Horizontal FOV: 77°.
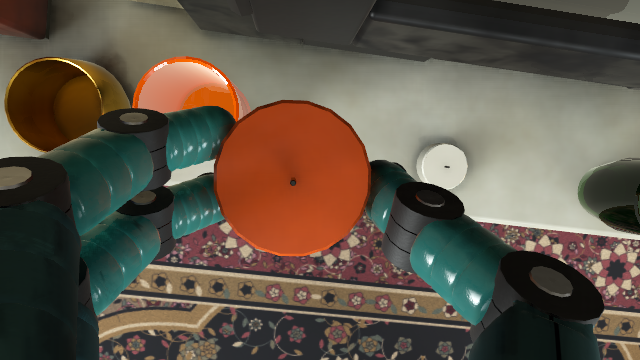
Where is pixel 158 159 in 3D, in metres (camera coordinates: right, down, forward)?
(-0.040, -0.005, 0.100)

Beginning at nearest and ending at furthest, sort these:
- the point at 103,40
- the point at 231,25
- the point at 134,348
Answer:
1. the point at 231,25
2. the point at 103,40
3. the point at 134,348

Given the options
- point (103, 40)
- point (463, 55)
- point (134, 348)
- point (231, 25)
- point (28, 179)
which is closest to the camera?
point (28, 179)

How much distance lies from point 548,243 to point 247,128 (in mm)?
792

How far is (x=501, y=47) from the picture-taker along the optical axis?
187 mm

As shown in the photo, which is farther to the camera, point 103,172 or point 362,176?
point 362,176

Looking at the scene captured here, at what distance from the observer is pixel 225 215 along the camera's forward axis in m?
0.111

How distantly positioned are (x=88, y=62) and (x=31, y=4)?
0.053m

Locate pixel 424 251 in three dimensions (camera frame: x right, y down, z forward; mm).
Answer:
(25, 17, 97)

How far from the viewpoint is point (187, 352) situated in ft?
2.370

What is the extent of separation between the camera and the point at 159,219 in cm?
10.7

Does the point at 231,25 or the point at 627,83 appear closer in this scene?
the point at 627,83

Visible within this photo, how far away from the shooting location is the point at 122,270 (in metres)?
0.095

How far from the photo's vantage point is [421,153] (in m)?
0.333

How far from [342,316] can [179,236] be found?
666mm

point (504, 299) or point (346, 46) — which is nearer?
point (504, 299)

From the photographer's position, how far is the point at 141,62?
1.036 feet

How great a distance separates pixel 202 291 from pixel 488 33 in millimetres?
663

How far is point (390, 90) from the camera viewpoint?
0.331 m

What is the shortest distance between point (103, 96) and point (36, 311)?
0.839 ft

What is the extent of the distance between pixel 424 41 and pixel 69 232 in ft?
0.565

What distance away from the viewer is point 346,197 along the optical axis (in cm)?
11.2

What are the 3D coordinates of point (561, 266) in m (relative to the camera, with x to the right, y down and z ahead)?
(0.052, 0.019, 0.087)
